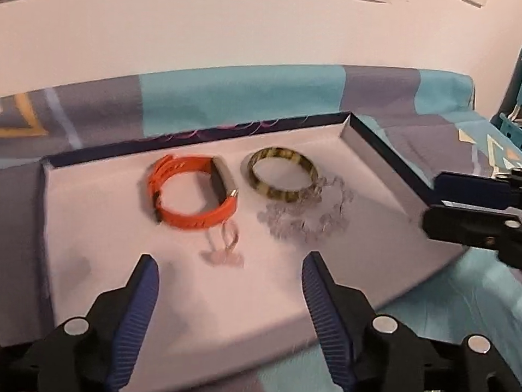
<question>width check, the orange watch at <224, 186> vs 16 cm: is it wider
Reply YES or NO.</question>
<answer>NO</answer>
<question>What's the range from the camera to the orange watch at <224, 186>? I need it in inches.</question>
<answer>It's about 9.4 in away.</answer>
